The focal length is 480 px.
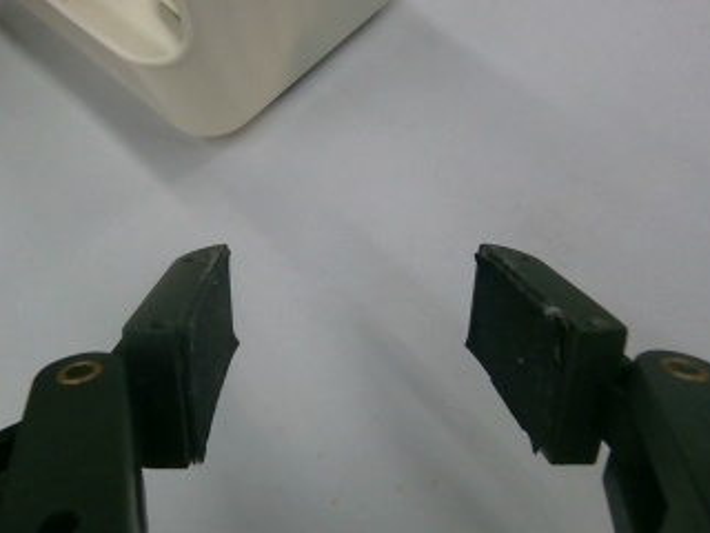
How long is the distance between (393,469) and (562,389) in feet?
0.249

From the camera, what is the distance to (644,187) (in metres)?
0.171

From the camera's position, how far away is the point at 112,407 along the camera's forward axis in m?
0.060

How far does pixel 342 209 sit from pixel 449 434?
86mm

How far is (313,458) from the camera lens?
140mm

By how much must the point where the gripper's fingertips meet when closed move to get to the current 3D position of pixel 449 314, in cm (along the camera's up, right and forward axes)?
(-0.9, 2.8, 4.3)

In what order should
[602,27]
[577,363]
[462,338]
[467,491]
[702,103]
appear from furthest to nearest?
[602,27], [702,103], [462,338], [467,491], [577,363]

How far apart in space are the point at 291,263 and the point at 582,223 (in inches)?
3.94

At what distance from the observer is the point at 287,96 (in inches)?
8.31

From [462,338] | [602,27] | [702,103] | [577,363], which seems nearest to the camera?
[577,363]

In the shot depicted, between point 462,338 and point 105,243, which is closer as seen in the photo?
point 462,338

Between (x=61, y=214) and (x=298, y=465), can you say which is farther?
(x=61, y=214)

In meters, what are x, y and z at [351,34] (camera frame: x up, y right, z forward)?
(0.108, -0.002, 0.224)

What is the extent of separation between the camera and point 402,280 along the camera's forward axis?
0.164 m

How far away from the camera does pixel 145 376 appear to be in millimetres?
69

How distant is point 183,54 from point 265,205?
0.195 feet

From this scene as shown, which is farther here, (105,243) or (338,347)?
(105,243)

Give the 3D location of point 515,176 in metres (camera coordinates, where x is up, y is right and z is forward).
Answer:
(0.033, 0.058, 0.179)

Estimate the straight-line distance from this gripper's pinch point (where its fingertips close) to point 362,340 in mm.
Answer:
46

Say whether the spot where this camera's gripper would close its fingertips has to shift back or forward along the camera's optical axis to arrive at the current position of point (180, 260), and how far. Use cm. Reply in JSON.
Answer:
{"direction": "back", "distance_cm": 1.9}

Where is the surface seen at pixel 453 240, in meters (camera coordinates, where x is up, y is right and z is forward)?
(0.009, 0.034, 0.168)

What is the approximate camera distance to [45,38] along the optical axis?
25.6 cm

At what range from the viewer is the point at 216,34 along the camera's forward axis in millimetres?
156

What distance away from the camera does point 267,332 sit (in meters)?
0.160

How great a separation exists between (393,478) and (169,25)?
23.8cm

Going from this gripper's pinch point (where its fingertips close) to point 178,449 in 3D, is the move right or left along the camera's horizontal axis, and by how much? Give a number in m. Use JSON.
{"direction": "left", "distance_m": 0.029}

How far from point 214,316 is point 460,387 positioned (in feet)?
0.280
